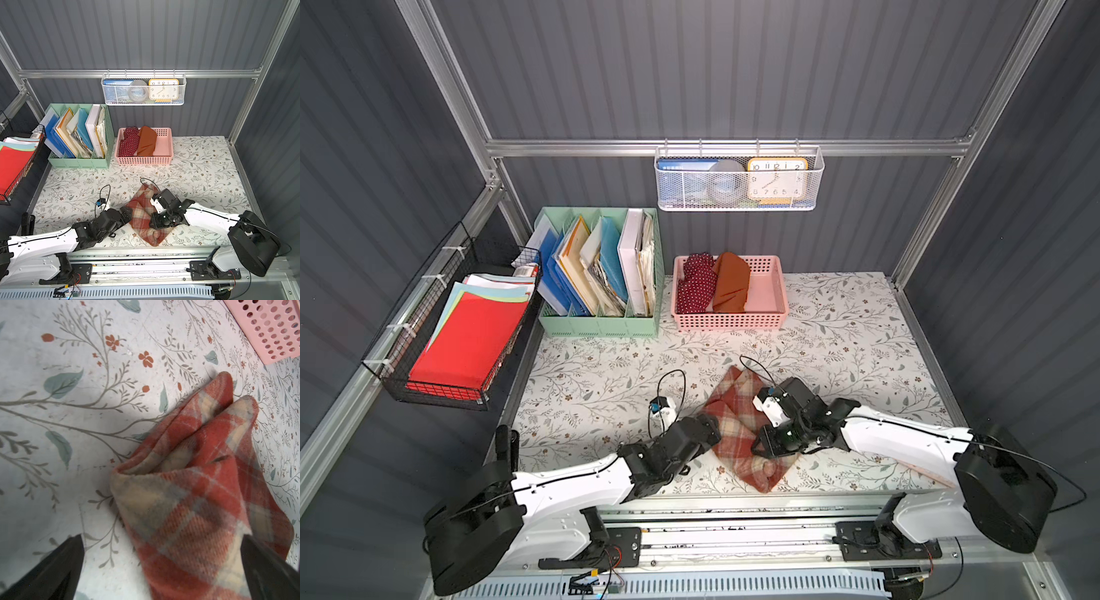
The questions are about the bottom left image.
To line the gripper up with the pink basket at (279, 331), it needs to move 0.205 meters to the right.
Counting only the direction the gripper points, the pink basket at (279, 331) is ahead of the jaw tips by 0.279 meters.
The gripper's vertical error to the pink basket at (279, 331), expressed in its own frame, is 0.128 meters up.
